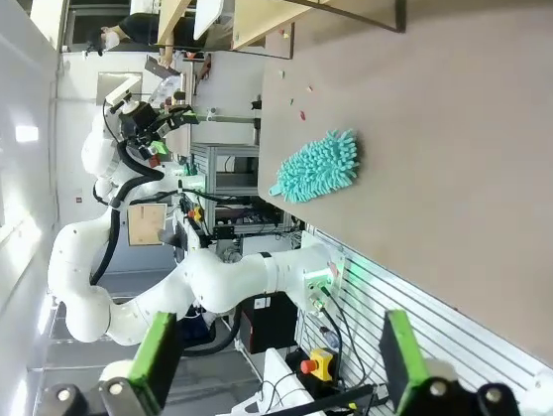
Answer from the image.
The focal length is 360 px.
### checking depth order, the duster or the spot at (546,132) nearer the camera? Not visible? Then just say "skip".
The spot at (546,132)

